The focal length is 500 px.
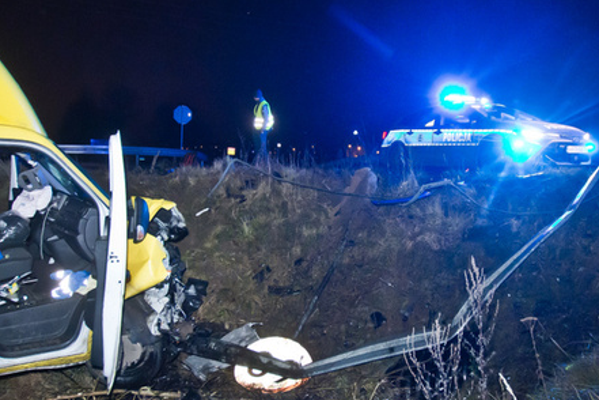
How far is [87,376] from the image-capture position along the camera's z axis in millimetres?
4756

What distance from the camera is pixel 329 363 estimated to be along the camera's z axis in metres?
4.79

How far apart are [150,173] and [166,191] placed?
54.6 inches

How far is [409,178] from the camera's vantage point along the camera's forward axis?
8398 mm

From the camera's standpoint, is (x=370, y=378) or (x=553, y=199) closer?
(x=370, y=378)

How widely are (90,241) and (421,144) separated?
334 inches

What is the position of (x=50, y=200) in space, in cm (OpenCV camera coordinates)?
(-211, 1, 445)

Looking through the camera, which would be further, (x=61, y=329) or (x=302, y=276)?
(x=302, y=276)

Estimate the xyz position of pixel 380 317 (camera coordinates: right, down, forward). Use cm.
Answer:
(99, 140, 584)

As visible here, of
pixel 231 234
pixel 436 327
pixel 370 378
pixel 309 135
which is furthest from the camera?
pixel 309 135

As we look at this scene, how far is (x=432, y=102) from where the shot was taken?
12.1 meters

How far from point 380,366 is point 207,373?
1.72 metres

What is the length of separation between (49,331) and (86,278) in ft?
1.65

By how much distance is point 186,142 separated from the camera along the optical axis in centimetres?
3003

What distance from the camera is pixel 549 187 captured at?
722cm

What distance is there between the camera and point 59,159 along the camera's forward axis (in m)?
4.02

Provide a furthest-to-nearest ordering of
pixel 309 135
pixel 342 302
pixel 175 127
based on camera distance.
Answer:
pixel 175 127
pixel 309 135
pixel 342 302

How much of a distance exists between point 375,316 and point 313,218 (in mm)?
2176

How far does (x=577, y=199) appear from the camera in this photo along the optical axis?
585 cm

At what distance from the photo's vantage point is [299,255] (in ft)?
23.2

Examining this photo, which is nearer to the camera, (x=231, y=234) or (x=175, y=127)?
(x=231, y=234)

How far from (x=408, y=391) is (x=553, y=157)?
294 inches

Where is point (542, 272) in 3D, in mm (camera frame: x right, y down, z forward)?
(2750, 821, 5383)
